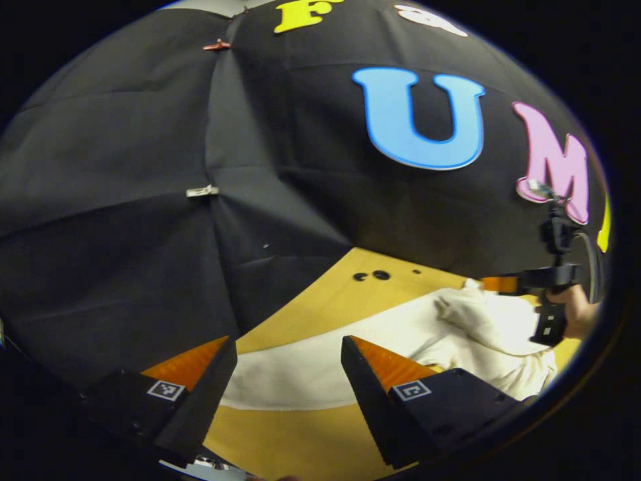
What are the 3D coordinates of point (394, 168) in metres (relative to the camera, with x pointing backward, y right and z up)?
(-0.492, 0.192, 0.206)

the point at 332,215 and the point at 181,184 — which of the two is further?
the point at 332,215

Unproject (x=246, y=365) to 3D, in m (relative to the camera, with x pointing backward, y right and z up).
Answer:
(-0.264, -0.107, -0.220)

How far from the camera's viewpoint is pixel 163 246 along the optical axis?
497 millimetres

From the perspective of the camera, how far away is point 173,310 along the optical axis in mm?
533

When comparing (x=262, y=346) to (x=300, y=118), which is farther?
(x=300, y=118)

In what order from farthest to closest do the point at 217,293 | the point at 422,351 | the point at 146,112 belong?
the point at 217,293 → the point at 146,112 → the point at 422,351

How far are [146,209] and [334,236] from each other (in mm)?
601

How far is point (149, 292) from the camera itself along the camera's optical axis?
0.475 meters

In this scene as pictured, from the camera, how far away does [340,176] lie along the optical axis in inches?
22.90

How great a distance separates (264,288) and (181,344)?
40.0 centimetres

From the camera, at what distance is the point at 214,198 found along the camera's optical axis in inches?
23.14

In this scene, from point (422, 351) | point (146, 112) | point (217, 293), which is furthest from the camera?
point (217, 293)

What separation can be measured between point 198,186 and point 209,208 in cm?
8.9

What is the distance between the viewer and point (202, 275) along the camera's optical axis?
59.8 centimetres

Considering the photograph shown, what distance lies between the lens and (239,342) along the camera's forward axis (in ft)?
1.064

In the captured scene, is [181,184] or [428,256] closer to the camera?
[181,184]

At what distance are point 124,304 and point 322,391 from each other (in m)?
0.620

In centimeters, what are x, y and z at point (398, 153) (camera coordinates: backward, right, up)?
(-45.5, 19.4, 23.5)

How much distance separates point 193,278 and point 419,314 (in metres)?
0.643

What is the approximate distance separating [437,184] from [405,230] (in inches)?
7.40

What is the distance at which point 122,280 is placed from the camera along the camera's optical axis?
408mm

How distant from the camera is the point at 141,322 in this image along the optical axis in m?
0.450
